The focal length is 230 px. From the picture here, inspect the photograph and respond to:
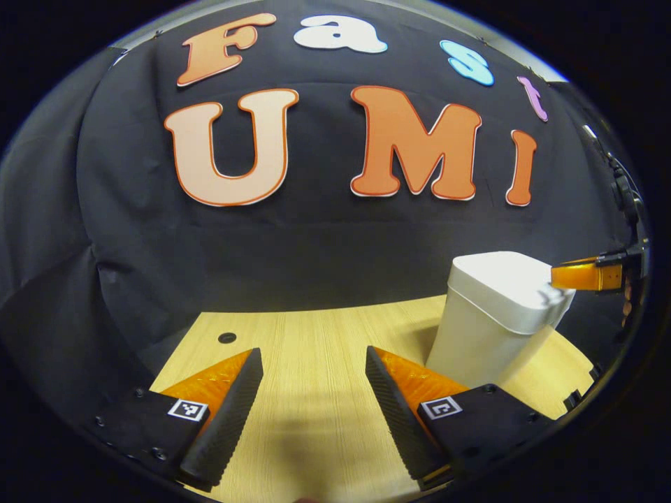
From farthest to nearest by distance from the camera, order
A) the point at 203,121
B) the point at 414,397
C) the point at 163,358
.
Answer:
the point at 163,358
the point at 203,121
the point at 414,397

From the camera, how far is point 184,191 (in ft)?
1.265

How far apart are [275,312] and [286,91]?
0.617 m

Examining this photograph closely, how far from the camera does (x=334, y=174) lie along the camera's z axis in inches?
17.27

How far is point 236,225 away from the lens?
1.470 feet

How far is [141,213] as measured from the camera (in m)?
0.361

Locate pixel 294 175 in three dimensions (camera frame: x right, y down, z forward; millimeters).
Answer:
(-79, -176, 423)

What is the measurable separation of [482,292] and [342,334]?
36.0 centimetres

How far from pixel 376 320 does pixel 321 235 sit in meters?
0.296

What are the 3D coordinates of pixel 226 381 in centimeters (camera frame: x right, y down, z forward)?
(-5.5, 7.8, 8.9)

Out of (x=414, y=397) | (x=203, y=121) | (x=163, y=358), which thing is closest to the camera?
(x=414, y=397)

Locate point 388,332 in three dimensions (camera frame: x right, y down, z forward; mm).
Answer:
(138, 228, 522)

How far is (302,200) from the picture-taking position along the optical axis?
0.452 metres

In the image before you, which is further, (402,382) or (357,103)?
(357,103)

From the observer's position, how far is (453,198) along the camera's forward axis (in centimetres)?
50.5

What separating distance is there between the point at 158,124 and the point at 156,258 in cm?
37.1

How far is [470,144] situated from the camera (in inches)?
17.43

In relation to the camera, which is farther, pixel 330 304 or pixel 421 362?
pixel 330 304

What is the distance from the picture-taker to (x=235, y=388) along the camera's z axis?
83mm

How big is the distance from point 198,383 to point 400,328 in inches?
21.06

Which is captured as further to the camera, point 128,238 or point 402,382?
point 128,238

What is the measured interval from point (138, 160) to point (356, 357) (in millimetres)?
695

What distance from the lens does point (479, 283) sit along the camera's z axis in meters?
0.256
